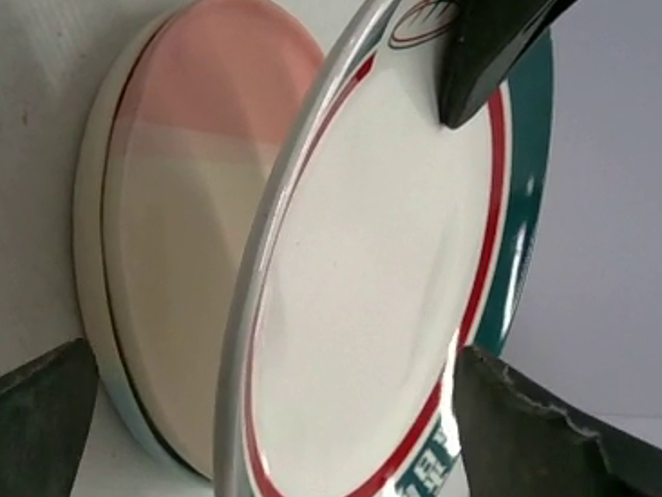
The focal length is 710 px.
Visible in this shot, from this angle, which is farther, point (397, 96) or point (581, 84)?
point (581, 84)

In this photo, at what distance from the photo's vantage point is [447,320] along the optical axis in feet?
0.92

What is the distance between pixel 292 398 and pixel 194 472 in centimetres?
9.0

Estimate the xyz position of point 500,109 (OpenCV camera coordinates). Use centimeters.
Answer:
(5.9, -4.9, 25.5)

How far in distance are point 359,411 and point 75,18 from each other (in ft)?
0.53

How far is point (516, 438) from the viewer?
0.10 metres

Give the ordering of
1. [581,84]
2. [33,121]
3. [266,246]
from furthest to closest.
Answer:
1. [581,84]
2. [33,121]
3. [266,246]

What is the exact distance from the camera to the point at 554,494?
8.8 centimetres

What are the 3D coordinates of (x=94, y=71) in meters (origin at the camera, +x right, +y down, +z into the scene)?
(-0.083, -0.062, 0.247)

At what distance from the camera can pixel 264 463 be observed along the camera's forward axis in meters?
0.18

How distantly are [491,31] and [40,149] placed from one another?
0.458 feet

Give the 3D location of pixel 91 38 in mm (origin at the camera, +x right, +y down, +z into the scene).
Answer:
(-84, -73, 246)

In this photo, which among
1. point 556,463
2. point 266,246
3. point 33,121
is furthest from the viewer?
point 33,121

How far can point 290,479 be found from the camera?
196 mm

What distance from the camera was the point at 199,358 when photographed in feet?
0.87

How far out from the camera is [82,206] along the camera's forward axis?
0.732 feet

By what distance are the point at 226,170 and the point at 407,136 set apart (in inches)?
3.84

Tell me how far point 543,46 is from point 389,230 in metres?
0.08

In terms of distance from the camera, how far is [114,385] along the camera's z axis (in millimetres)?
231

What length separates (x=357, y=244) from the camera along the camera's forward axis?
0.684 feet

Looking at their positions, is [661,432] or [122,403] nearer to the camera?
[122,403]

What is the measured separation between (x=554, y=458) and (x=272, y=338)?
10.1 centimetres

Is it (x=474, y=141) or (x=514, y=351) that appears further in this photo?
(x=514, y=351)
